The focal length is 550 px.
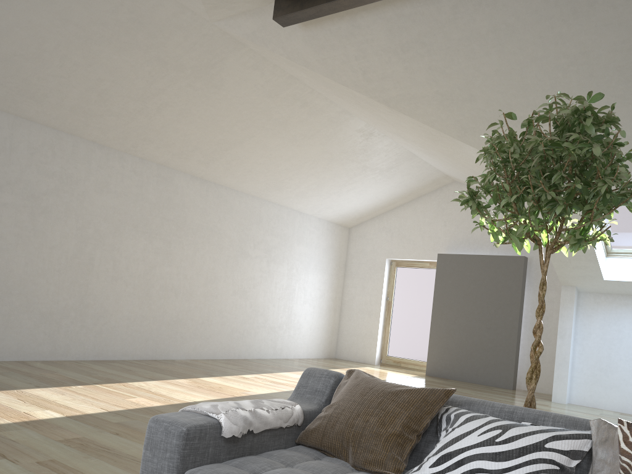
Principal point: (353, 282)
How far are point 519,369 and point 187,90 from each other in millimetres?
6744

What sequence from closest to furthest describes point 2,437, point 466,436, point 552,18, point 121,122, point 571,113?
1. point 466,436
2. point 571,113
3. point 2,437
4. point 552,18
5. point 121,122

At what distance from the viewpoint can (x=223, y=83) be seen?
20.9 ft

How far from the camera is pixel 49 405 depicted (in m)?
4.24

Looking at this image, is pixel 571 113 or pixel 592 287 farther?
pixel 592 287

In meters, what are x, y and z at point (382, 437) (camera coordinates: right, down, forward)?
(0.10, 0.55, 1.96)

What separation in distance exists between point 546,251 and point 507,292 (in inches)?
278

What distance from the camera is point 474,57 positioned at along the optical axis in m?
4.82

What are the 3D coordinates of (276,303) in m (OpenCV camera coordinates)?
(-1.40, 0.38, 9.93)

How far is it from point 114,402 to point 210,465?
326 centimetres

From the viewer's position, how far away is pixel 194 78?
618 cm

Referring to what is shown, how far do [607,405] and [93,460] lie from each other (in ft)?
22.8

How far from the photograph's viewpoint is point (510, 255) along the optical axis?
9344mm

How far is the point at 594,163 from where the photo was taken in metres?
2.19

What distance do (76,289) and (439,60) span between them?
5111 millimetres

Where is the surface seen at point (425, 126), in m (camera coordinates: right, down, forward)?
(0.78, -1.69, 5.96)

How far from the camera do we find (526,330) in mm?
9355

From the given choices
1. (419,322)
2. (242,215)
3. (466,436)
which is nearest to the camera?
(466,436)

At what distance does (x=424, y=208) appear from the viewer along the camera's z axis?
1073cm

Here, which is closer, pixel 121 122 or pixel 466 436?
pixel 466 436

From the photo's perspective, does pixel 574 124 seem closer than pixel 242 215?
Yes

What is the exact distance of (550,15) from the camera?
167 inches

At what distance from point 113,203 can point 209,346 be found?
268cm
